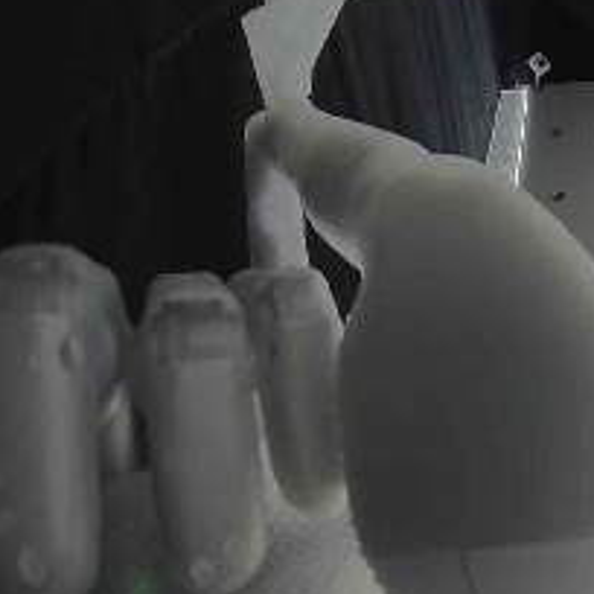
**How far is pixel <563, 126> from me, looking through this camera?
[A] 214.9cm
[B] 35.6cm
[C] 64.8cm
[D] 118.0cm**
A

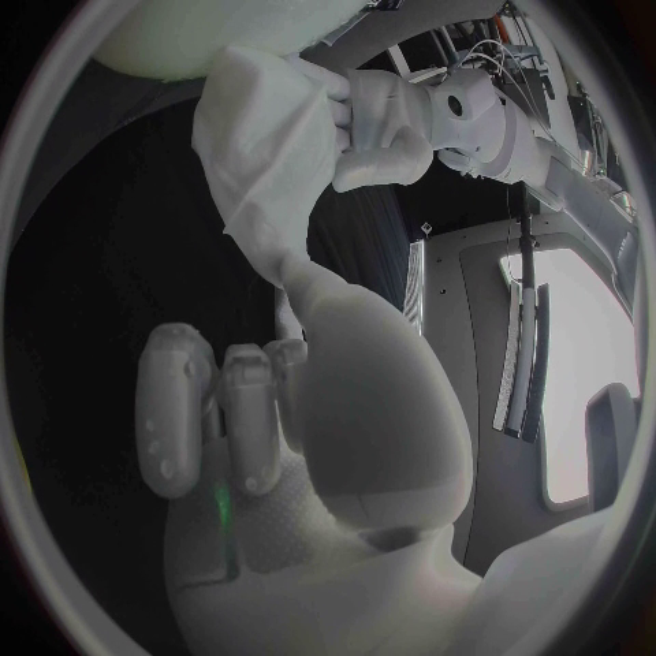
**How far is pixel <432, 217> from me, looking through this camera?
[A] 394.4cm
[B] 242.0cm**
B

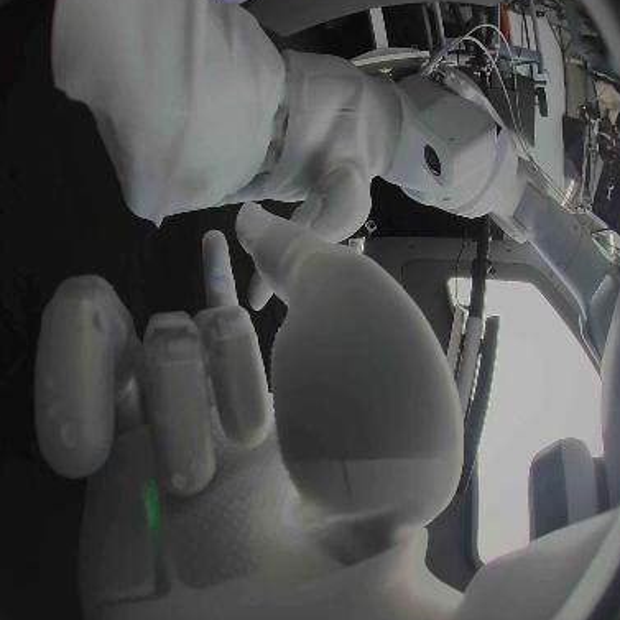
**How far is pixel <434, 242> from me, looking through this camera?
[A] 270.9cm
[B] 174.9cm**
A

